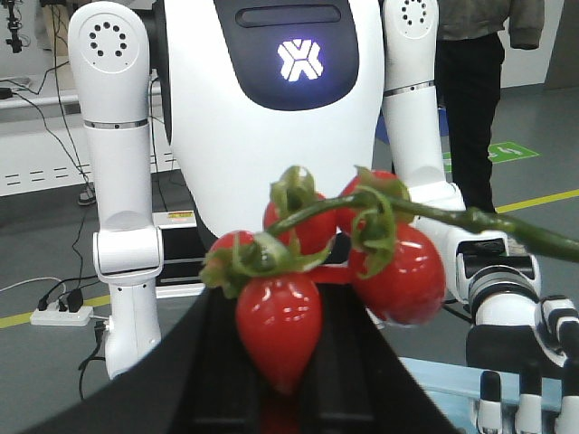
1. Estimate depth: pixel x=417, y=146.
Maybe 0.708 meters.
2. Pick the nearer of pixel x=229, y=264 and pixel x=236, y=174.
Pixel x=229, y=264 is closer to the camera.
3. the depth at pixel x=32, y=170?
Depth: 2.028 meters.
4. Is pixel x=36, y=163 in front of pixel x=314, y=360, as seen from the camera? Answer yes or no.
No
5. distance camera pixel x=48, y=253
The camera is 2.246 meters from pixel x=48, y=253.
